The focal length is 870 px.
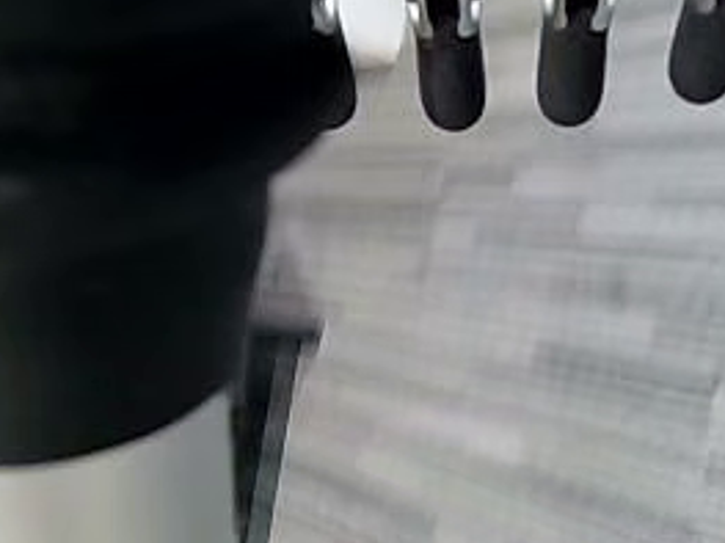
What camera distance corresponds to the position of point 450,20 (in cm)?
14.9

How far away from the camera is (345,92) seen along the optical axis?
76 millimetres

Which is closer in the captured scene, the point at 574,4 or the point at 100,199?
the point at 100,199

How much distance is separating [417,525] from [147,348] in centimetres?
84.7

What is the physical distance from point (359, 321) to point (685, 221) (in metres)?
0.400

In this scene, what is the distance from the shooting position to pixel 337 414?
3.222 feet

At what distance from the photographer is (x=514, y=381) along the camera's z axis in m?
0.807

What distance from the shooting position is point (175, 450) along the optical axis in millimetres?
71

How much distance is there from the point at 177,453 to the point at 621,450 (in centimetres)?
69.6

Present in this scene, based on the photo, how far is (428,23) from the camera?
0.150m

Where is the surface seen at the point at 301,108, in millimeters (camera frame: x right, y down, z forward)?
(-5, -13, 67)

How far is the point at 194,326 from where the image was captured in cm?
6.9

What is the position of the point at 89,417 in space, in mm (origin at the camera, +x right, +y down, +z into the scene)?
(-21, 11, 66)

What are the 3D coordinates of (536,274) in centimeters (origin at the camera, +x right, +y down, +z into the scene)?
(16.5, 0.4, 80.4)

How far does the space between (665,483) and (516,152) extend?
34.3cm

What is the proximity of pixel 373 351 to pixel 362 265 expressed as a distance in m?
0.101

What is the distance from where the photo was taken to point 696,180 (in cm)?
69.7

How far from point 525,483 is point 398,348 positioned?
215 mm

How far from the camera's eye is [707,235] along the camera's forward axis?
68.2 centimetres
